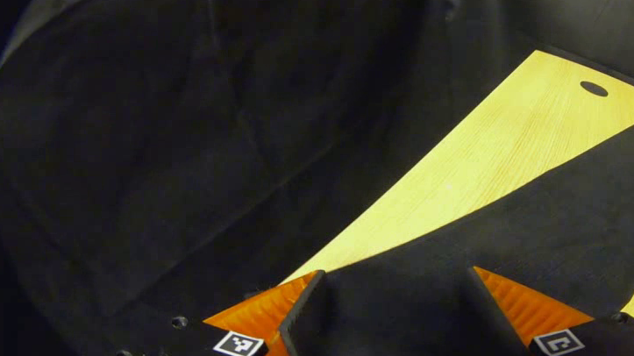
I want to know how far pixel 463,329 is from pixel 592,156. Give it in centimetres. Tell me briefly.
Close to 22.7 centimetres.
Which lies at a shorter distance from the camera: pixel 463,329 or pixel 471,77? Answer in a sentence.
Pixel 463,329 is in front.
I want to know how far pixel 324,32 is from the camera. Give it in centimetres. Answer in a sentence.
I'd estimate 34.3 centimetres.
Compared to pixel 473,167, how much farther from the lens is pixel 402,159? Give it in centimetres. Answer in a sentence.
I'd say 53.3 centimetres.
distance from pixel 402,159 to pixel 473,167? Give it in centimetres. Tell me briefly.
Estimated: 54.6 centimetres.
